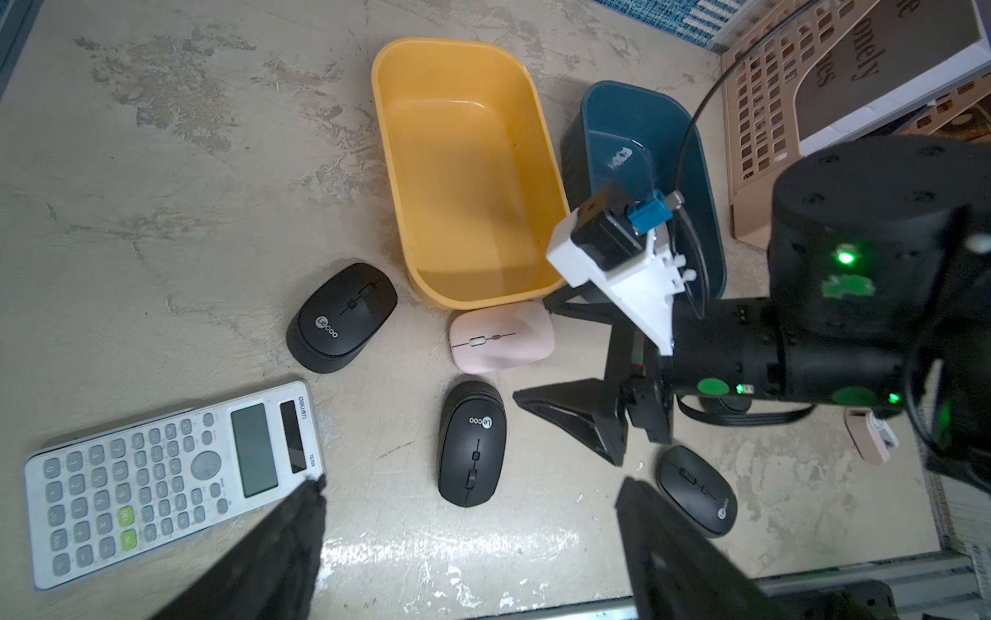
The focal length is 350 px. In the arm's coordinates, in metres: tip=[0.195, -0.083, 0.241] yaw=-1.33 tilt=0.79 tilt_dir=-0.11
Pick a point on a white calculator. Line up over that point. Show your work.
White calculator: pixel (125, 489)
Where the gripper would land: (398, 432)
Gap right in the picture ≈ -0.177 m
Gap up in the picture ≈ -0.029 m
Picture right, in the arm's axes = (cos(yaw), sin(yaw)) = (cos(-1.33), sin(-1.33)) = (0.238, -0.971)
Picture up, in the arm's axes = (-sin(yaw), cos(yaw)) = (0.971, 0.238)
Move = gap right × picture right + gap up × picture up = -0.177 × (0.238, -0.971) + (-0.029) × (0.971, 0.238) = (-0.070, 0.165) m
New position = tip + move = (0.195, -0.083) + (-0.070, 0.165) = (0.125, 0.082) m
Length of the move = √((-0.070)² + 0.165²) = 0.179 m
Lined up to begin with (within 0.02 m)? 0.179 ≥ 0.02, so no
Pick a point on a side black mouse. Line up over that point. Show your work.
Side black mouse: pixel (697, 487)
Where the gripper would land: (398, 432)
Gap right in the picture ≈ 0.303 m
Gap up in the picture ≈ -0.058 m
Picture right, in the arm's axes = (cos(yaw), sin(yaw)) = (cos(-1.33), sin(-1.33)) = (0.238, -0.971)
Picture up, in the arm's axes = (-sin(yaw), cos(yaw)) = (0.971, 0.238)
Move = gap right × picture right + gap up × picture up = 0.303 × (0.238, -0.971) + (-0.058) × (0.971, 0.238) = (0.016, -0.308) m
New position = tip + move = (0.195, -0.083) + (0.016, -0.308) = (0.211, -0.391) m
Length of the move = √(0.016² + (-0.308)²) = 0.308 m
Lined up to begin with (within 0.02 m)? 0.308 ≥ 0.02, so no
